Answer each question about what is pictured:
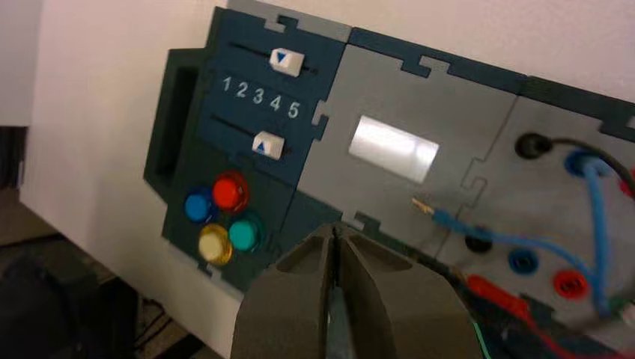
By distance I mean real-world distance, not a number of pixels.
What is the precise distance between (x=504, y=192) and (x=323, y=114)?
113 mm

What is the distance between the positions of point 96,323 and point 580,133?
438 millimetres

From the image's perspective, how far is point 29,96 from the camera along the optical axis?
1.643 feet

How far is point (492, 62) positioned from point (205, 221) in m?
0.253

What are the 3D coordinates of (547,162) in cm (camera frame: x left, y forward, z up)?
(-11.6, 15.8, 0.7)

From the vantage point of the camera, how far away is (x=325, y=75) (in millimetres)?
203

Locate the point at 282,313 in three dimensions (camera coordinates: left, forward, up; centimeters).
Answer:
(0.7, 7.1, -3.1)

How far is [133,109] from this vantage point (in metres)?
0.409

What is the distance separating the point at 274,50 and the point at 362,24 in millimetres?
114

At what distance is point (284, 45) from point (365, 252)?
160 mm

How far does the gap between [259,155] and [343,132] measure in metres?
0.065

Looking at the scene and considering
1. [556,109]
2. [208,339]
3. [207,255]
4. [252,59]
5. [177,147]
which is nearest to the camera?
[556,109]

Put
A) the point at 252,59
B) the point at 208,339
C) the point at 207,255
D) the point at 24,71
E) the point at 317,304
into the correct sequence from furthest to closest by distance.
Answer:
the point at 24,71 → the point at 208,339 → the point at 207,255 → the point at 252,59 → the point at 317,304

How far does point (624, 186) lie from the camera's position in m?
0.146

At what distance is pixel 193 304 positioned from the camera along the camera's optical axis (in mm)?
400

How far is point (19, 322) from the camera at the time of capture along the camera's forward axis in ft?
0.934

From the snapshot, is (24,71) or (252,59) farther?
(24,71)

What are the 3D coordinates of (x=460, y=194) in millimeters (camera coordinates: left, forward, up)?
(-81, 177, -9)

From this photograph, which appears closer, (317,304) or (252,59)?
(317,304)

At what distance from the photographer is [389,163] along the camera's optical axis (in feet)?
0.632

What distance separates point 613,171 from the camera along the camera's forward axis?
0.147 meters

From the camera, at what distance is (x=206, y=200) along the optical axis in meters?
0.248
